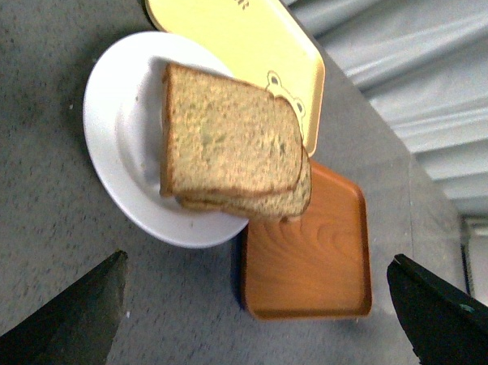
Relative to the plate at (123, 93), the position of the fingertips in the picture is lower.
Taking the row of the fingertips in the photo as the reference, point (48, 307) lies below it.
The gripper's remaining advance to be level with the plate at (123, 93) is 19.3 centimeters.
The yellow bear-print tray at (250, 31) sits 41.8 centimeters from the gripper's fingertips.
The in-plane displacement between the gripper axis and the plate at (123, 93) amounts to 9.4 centimeters to the left and 0.9 centimeters up.
